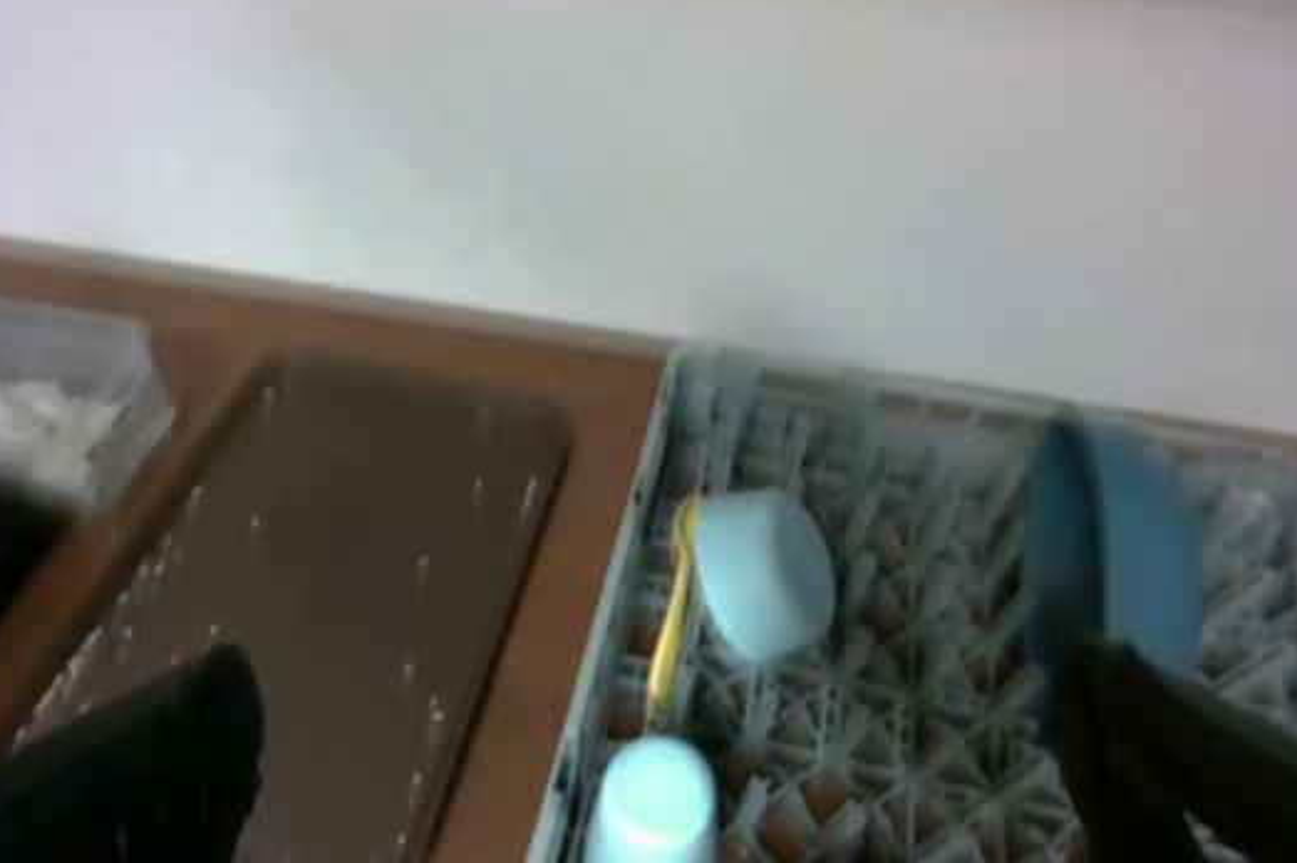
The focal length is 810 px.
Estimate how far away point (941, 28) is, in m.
0.53
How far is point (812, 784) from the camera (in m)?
0.52
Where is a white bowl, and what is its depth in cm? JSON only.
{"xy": [765, 569], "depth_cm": 49.3}
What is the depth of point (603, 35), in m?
0.57
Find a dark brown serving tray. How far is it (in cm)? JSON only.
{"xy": [336, 556], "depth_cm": 61.9}
